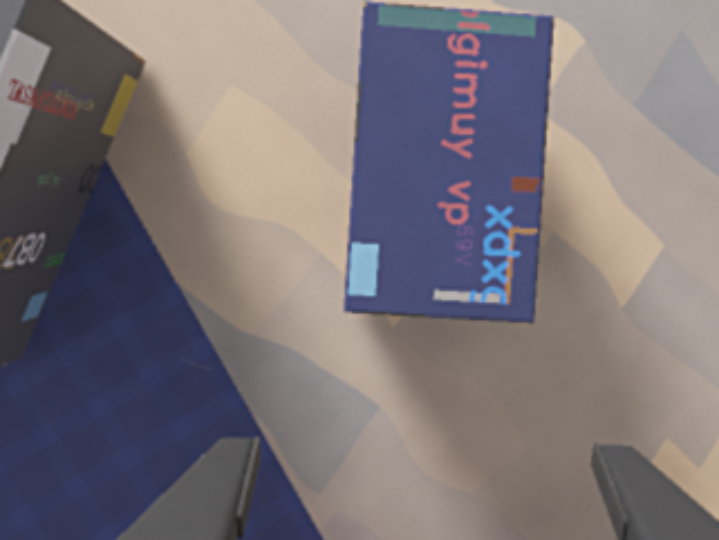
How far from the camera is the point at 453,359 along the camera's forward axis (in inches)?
9.39

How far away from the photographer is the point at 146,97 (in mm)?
231

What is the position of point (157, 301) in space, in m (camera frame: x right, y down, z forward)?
(-0.060, 0.009, 0.235)

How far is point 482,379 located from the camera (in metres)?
0.239

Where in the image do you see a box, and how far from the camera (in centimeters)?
[449,162], 16.7 centimeters

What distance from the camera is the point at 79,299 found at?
23.5cm

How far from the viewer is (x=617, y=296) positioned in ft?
0.780

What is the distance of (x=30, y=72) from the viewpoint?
0.162m

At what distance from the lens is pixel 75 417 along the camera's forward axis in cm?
23.8

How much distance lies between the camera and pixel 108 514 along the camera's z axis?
0.788 ft

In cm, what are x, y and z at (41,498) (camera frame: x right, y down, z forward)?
(-9.4, 6.7, 24.0)
